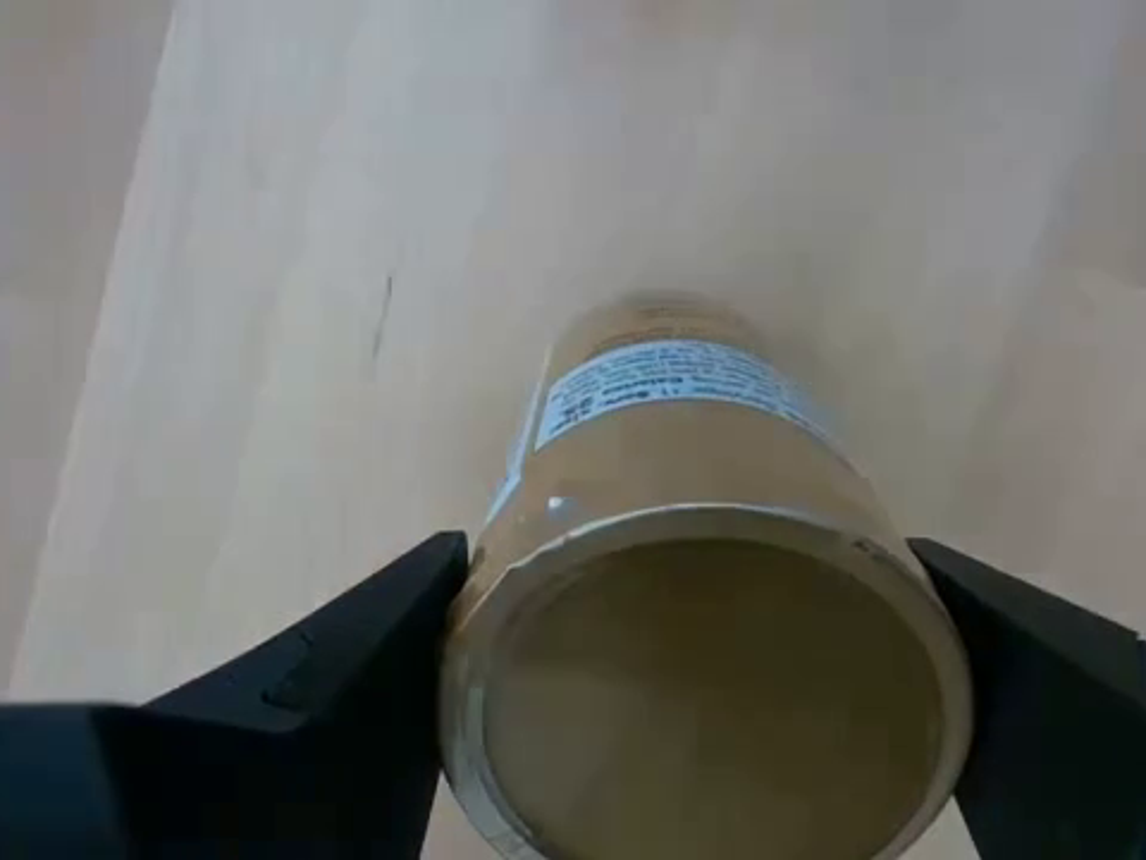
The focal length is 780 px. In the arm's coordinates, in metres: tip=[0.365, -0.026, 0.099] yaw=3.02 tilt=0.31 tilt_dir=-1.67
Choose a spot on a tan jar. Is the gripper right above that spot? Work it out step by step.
Tan jar: at (700, 646)
Going straight down, the gripper lands at: (660, 573)
Offset right in the picture ≈ 0.002 m
Offset up in the picture ≈ -0.004 m
Picture right, in the arm's axes = (cos(yaw), sin(yaw)) = (cos(3.02), sin(3.02)) = (-0.993, 0.121)
Picture up, in the arm's axes = (-sin(yaw), cos(yaw)) = (-0.121, -0.993)
Move = offset right * picture right + offset up * picture up = 0.002 * (-0.993, 0.121) + (-0.004) * (-0.121, -0.993) = (-0.002, 0.004) m
Goal = tip + move = (0.365, -0.026) + (-0.002, 0.004) = (0.363, -0.022) m
Length of the move = sqrt((-0.002)^2 + 0.004^2) = 0.004 m
Lined up (within 0.02 m)? 0.004 < 0.02, so yes
